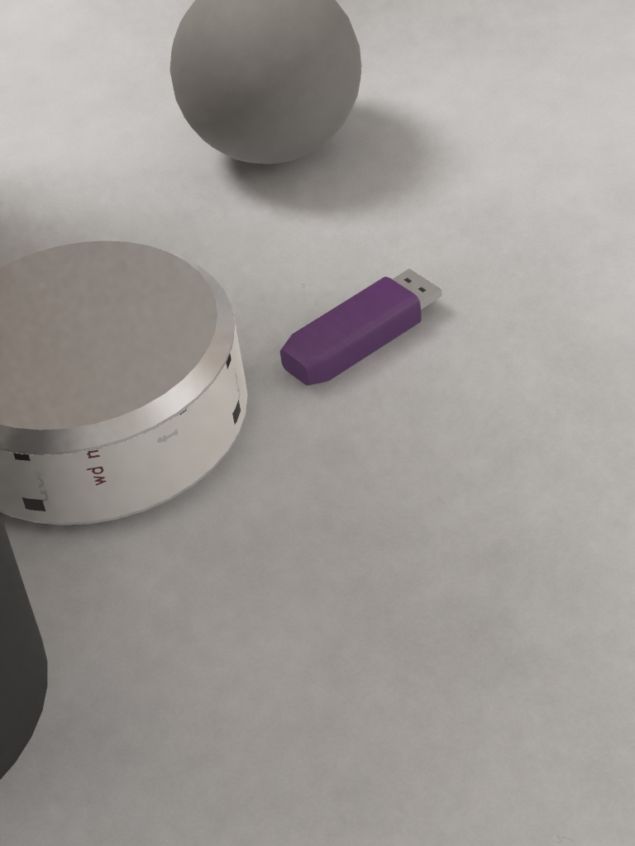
How far does the camera sit from pixel 163,440 in cm?

~45.2 centimeters

Measured from the camera, is the plug seen at 357,327 farther than pixel 174,13? (yes/no)

no

Find the distance between pixel 126,358 and the camera. Report lengths in cm.

~46.1 centimeters

What depth would a depth sensor at the camera report for pixel 226,436 in cm?

~47.3 centimeters

dist the ball seen at 265,75 to the plug seen at 357,327 in cm?

~9.1 centimeters

